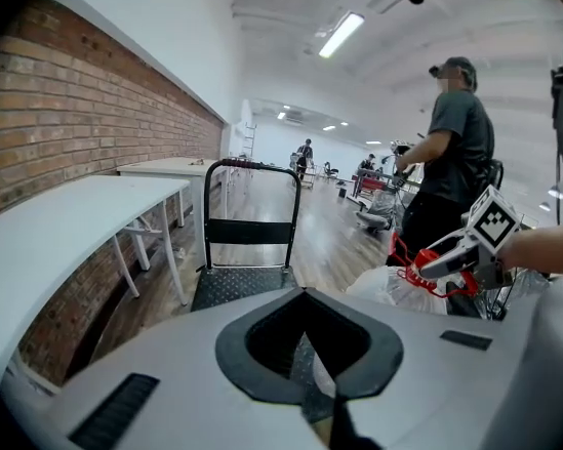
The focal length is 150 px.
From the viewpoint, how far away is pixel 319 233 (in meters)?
2.027

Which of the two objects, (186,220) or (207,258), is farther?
(186,220)

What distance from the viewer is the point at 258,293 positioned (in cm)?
84.0

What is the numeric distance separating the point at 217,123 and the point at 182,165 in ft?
7.473

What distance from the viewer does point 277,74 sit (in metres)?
2.543

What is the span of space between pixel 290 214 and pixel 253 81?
119.55 inches

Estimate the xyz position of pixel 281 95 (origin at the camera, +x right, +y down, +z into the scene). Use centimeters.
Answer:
(-7.0, -284.9, 279.1)

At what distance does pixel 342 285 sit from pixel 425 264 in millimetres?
1094

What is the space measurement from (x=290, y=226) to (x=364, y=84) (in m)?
4.481

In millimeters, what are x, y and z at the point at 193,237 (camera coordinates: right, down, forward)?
(-911, 134, 1519)

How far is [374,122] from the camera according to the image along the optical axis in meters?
3.175

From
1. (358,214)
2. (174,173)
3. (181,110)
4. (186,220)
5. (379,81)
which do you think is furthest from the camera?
(379,81)

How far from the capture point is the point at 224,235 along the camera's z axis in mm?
828

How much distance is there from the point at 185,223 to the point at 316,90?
12.392 ft

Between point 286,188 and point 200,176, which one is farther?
point 286,188

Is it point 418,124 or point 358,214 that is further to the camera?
point 418,124

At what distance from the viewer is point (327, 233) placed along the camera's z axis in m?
2.059

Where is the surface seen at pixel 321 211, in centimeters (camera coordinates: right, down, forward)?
(76.0, -25.3, 287.2)

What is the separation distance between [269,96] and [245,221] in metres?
3.402

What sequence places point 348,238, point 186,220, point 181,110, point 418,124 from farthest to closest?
1. point 418,124
2. point 348,238
3. point 186,220
4. point 181,110

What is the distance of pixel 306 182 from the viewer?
16.245ft

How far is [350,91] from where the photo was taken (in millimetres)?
2803

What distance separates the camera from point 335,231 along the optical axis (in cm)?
215.5
